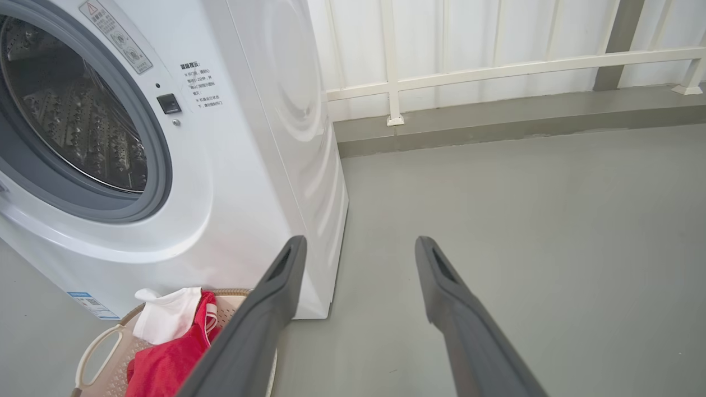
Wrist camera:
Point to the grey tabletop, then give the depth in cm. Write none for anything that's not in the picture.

none

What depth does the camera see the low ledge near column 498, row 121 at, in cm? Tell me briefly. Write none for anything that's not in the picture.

I'd say 106 cm.

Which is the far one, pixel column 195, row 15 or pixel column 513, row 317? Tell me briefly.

It would be pixel column 513, row 317.

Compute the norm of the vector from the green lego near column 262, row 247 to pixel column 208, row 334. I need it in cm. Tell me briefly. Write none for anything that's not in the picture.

none

